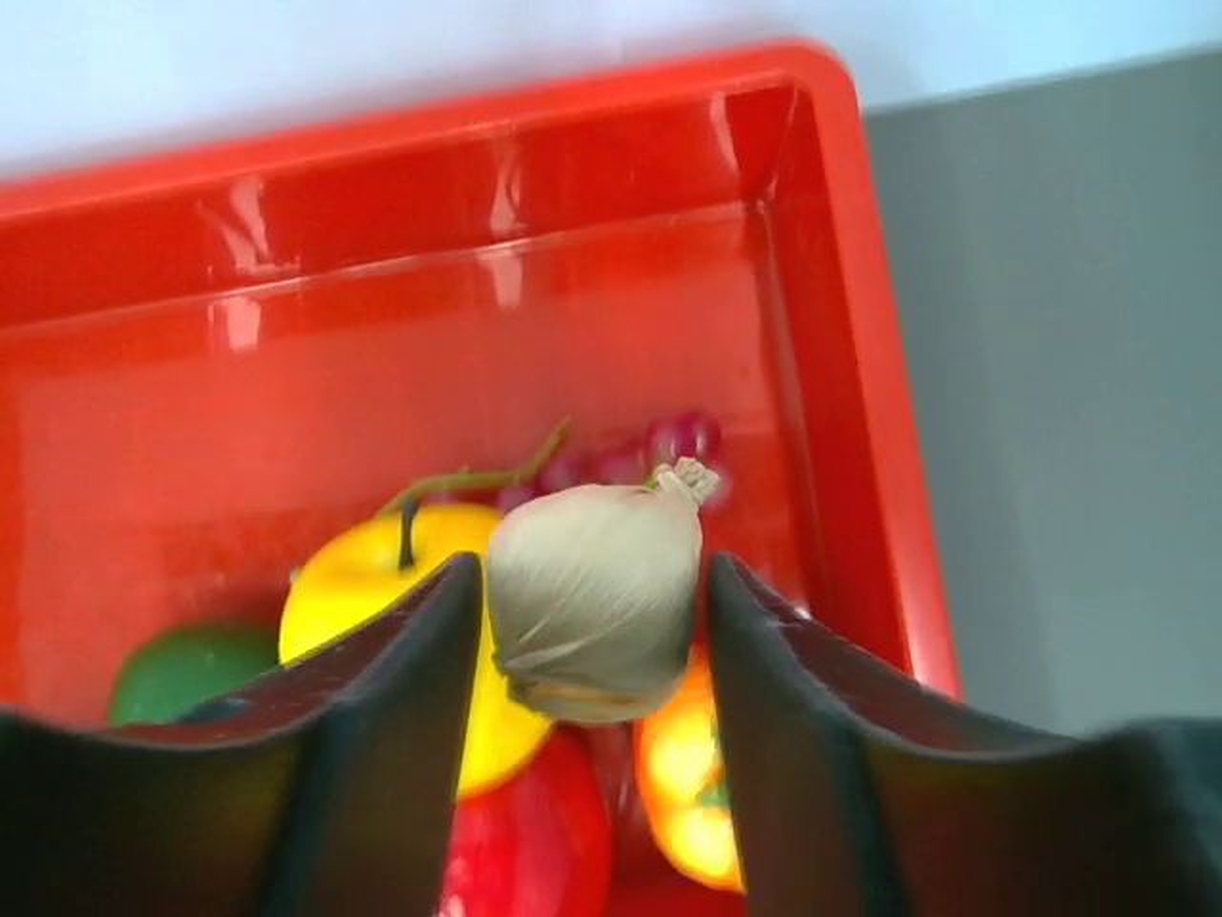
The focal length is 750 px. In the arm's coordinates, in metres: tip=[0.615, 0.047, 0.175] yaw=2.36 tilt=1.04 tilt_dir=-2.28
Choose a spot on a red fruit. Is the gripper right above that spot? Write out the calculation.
Red fruit: at (527, 839)
Where the gripper would land: (592, 566)
Gap right in the image: about -0.029 m
Gap up in the image: about -0.078 m
Image right, in the arm's axes = (cos(yaw), sin(yaw)) = (cos(2.36), sin(2.36)) = (-0.710, 0.704)
Image up, in the arm's axes = (-sin(yaw), cos(yaw)) = (-0.704, -0.710)
Move = gap right * image right + gap up * image up = -0.029 * (-0.710, 0.704) + (-0.078) * (-0.704, -0.710) = (0.076, 0.035) m
Goal = tip + move = (0.615, 0.047) + (0.076, 0.035) = (0.691, 0.082) m
Distance to move = sqrt(0.076^2 + 0.035^2) = 0.084 m
Lined up (within 0.02 m)? 0.084 >= 0.02, so no
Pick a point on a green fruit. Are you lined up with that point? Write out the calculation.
Green fruit: at (193, 663)
Where the gripper would land: (592, 566)
Gap right in the image: about -0.146 m
Gap up in the image: about -0.031 m
Image right, in the arm's axes = (cos(yaw), sin(yaw)) = (cos(2.36), sin(2.36)) = (-0.710, 0.704)
Image up, in the arm's axes = (-sin(yaw), cos(yaw)) = (-0.704, -0.710)
Move = gap right * image right + gap up * image up = -0.146 * (-0.710, 0.704) + (-0.031) * (-0.704, -0.710) = (0.125, -0.081) m
Goal = tip + move = (0.615, 0.047) + (0.125, -0.081) = (0.740, -0.034) m
Distance to move = sqrt(0.125^2 + (-0.081)^2) = 0.149 m
Lined up (within 0.02 m)? 0.149 >= 0.02, so no
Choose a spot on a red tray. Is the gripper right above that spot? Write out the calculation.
Red tray: at (264, 329)
Where the gripper would land: (592, 566)
Gap right in the image: about -0.158 m
Gap up in the image: about 0.102 m
Image right, in the arm's axes = (cos(yaw), sin(yaw)) = (cos(2.36), sin(2.36)) = (-0.710, 0.704)
Image up, in the arm's axes = (-sin(yaw), cos(yaw)) = (-0.704, -0.710)
Move = gap right * image right + gap up * image up = -0.158 * (-0.710, 0.704) + 0.102 * (-0.704, -0.710) = (0.040, -0.184) m
Goal = tip + move = (0.615, 0.047) + (0.040, -0.184) = (0.655, -0.137) m
Distance to move = sqrt(0.040^2 + (-0.184)^2) = 0.188 m
Lined up (within 0.02 m)? 0.188 >= 0.02, so no
